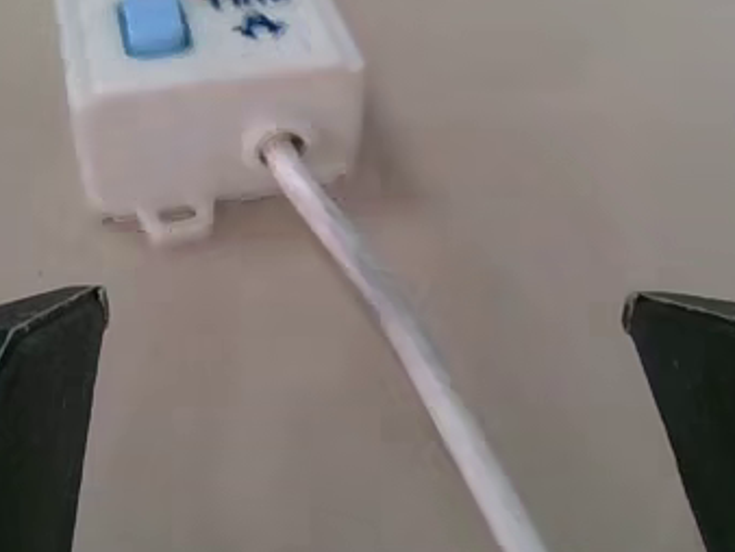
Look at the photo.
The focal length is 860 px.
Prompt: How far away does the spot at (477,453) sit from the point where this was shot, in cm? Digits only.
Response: 12.4

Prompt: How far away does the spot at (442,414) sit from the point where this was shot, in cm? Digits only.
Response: 12.9

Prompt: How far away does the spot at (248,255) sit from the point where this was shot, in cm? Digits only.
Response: 18.9

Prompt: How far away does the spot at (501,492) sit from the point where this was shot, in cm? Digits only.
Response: 12.0

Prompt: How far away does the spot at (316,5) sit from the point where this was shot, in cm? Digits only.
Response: 18.2

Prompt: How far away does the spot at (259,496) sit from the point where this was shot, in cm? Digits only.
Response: 14.3

